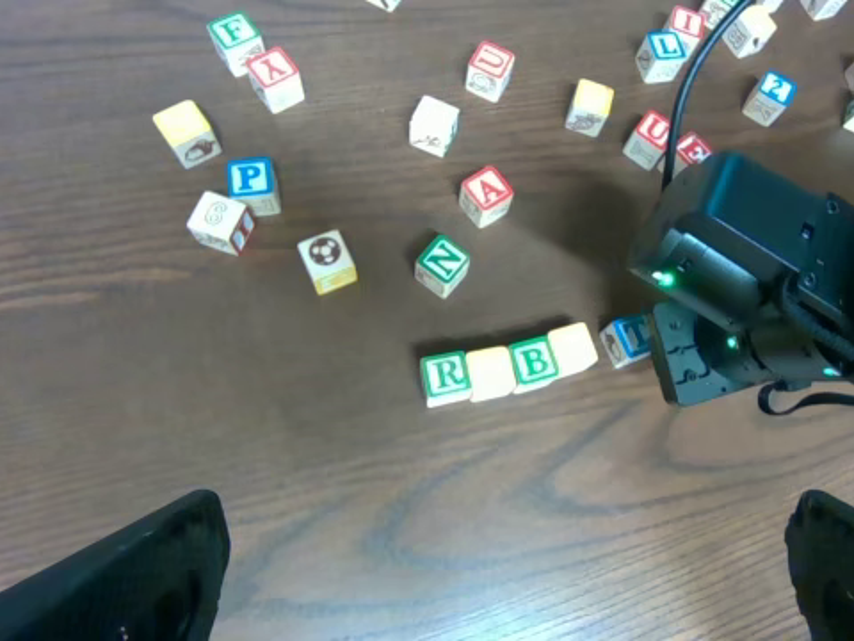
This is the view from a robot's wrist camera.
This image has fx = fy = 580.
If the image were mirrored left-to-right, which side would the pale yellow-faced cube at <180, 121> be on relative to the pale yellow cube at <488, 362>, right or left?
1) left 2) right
2)
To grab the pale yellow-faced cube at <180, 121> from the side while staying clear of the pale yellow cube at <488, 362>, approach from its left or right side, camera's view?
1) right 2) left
2)
